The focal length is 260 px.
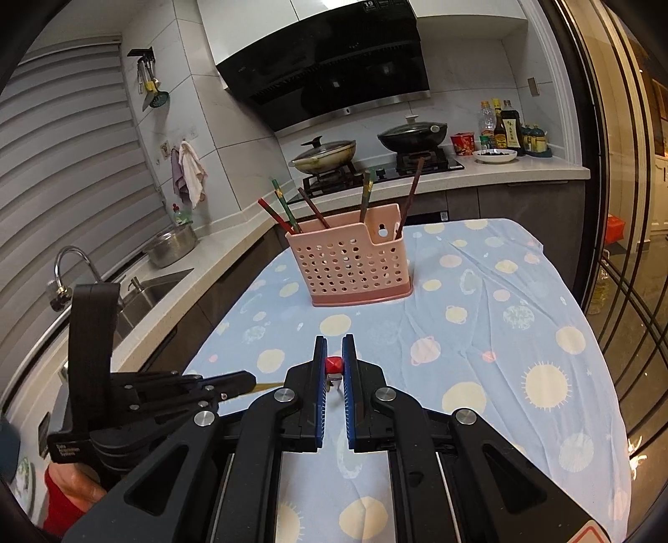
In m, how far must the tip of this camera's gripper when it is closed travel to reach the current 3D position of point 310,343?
0.28

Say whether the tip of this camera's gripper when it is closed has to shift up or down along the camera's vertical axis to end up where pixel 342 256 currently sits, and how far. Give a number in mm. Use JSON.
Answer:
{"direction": "up", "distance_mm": 74}

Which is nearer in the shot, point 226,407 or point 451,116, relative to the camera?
point 226,407

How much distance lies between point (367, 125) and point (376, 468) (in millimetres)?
1452

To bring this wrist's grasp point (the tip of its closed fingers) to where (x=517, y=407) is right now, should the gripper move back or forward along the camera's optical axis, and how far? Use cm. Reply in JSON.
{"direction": "forward", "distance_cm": 7.5}

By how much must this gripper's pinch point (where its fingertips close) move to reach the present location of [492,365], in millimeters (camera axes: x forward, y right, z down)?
(132, 189, 66)

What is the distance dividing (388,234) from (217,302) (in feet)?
1.77

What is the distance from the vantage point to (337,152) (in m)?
1.02

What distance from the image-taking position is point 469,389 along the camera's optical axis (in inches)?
9.78

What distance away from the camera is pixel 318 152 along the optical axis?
1.03 meters

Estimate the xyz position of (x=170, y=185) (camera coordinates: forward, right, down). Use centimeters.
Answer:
(104.1, -82.9, -47.6)

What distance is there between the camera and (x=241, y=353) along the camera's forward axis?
1.378 ft

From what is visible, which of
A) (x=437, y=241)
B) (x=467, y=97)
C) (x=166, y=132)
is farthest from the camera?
(x=467, y=97)

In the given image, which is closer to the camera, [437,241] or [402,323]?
[402,323]

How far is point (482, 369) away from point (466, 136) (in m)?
1.17

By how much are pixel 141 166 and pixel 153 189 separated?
0.15m

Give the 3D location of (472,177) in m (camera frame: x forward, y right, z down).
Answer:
(0.735, 0.462, -0.348)

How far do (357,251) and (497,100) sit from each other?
45.33 inches

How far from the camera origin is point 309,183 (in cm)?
116.3

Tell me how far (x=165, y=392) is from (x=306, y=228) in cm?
36.0

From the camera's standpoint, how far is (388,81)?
964 mm

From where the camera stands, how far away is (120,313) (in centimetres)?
73.4

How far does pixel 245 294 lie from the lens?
60.4 cm

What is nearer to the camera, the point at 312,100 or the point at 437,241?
the point at 437,241

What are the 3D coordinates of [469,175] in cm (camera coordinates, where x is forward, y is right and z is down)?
(73.7, 45.2, -35.6)

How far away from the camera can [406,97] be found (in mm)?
1033

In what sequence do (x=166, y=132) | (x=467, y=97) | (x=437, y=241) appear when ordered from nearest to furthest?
(x=437, y=241)
(x=166, y=132)
(x=467, y=97)
